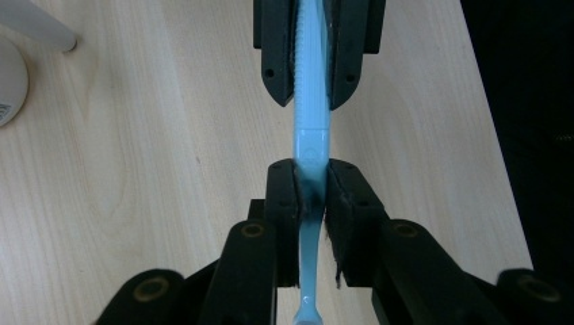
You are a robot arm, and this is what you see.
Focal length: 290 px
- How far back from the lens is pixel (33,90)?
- Approx. 20 cm
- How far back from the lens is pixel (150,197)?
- Approx. 19 cm
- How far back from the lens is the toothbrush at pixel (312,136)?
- Approx. 8 cm
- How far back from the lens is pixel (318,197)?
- Approx. 9 cm
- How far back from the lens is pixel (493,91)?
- Approx. 24 cm
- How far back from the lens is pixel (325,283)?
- Approx. 19 cm
